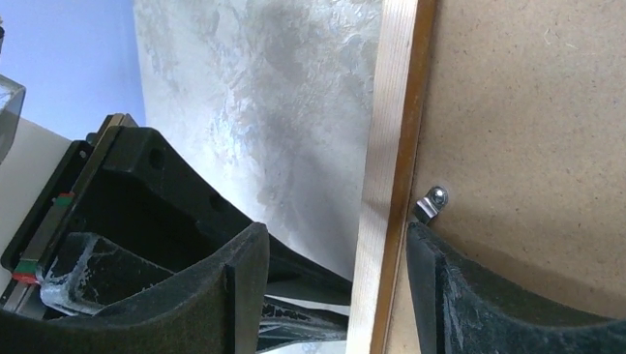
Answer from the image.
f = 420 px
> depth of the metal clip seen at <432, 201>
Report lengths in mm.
Its depth is about 141 mm.
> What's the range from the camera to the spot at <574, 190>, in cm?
Looks like 10.2 cm.
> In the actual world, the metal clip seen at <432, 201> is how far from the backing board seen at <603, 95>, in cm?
Best guess: 6.1 cm.
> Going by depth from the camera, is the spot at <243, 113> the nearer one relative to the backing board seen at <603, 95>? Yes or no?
no
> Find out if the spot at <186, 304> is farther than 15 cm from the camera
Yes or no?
no
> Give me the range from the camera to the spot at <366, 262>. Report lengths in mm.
It's 164 mm away.
